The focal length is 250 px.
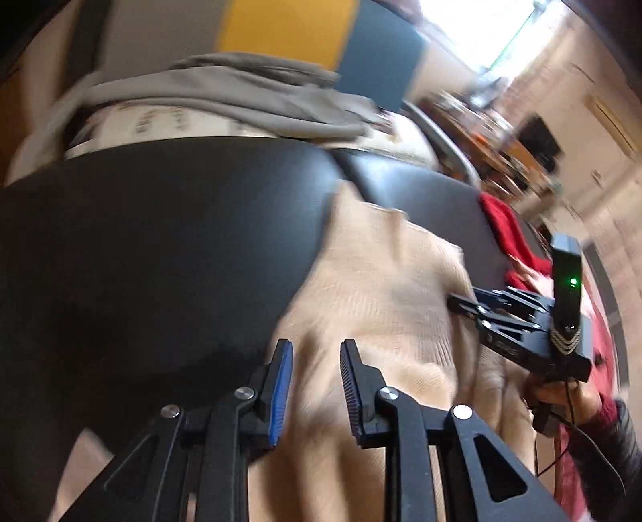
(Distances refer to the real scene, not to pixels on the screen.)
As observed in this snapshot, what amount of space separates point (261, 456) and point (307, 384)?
2.22 inches

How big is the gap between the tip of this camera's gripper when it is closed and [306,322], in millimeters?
48

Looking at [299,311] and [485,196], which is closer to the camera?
[299,311]

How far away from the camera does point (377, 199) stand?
306mm

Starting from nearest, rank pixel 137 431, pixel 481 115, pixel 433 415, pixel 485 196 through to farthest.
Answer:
pixel 433 415, pixel 137 431, pixel 485 196, pixel 481 115

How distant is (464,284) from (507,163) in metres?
1.816

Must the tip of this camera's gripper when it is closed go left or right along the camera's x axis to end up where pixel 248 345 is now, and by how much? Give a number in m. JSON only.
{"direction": "left", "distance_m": 0.047}

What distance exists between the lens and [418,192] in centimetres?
36.2

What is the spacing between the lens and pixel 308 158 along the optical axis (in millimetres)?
294

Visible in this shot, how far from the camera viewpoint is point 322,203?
10.28 inches

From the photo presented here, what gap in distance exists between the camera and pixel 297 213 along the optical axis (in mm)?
241

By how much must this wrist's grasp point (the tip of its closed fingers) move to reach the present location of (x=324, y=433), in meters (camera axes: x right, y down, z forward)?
(0.005, 0.055, -0.006)

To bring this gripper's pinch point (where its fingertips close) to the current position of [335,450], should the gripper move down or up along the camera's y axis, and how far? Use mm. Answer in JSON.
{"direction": "down", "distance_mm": 65}

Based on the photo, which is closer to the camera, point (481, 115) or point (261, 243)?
point (261, 243)

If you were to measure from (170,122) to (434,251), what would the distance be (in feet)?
1.727

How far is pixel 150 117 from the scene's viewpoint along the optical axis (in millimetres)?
339

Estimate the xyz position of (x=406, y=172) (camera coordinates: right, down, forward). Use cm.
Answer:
(16.1, -18.9, 38.5)

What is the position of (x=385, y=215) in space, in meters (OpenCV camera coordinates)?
(0.080, -0.072, 0.265)

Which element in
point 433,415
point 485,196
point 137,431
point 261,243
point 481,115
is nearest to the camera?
point 433,415

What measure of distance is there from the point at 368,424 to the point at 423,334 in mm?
148

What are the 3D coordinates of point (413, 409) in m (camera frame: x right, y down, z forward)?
(0.031, 0.041, 0.067)

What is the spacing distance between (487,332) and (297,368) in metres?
0.179

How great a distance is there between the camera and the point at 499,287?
1.120 ft

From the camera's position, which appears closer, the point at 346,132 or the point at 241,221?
the point at 241,221

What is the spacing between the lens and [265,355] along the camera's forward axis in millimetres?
167

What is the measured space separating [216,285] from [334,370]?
0.349 feet

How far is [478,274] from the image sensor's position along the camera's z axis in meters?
0.326
